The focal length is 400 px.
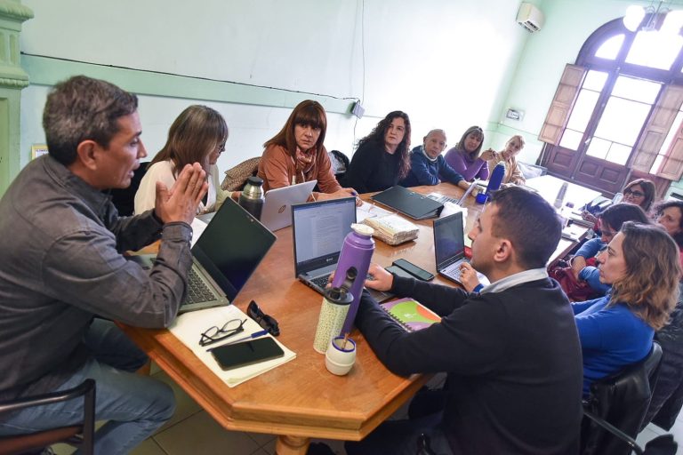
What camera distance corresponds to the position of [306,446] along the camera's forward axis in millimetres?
1013

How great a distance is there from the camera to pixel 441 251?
73.6 inches

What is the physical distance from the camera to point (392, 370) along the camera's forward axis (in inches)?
44.0

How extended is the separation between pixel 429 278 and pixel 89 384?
1258mm

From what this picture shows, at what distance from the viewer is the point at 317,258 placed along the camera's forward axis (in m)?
1.52

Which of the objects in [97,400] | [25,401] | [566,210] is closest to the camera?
[25,401]

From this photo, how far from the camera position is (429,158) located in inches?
144

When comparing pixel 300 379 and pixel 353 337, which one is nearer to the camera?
pixel 300 379

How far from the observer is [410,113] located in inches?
223

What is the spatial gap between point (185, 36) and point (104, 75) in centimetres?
66

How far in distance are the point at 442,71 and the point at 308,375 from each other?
578cm

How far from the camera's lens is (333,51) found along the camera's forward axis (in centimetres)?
407

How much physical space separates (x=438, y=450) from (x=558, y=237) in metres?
0.70

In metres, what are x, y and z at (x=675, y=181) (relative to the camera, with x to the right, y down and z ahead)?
(5.47, -0.75, 6.60)

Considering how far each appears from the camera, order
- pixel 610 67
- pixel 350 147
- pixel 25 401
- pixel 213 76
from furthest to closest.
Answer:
pixel 610 67 → pixel 350 147 → pixel 213 76 → pixel 25 401

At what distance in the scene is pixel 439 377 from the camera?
2.38 metres

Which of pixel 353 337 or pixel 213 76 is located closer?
pixel 353 337

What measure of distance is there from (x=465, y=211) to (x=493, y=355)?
2.05 meters

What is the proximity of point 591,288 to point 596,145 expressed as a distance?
619cm

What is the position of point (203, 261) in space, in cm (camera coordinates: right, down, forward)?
(-46, 11, 135)

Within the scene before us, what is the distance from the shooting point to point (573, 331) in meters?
1.11

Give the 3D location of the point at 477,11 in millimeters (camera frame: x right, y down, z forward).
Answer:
(1969, -3144, 5852)

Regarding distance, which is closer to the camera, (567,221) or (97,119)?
(97,119)
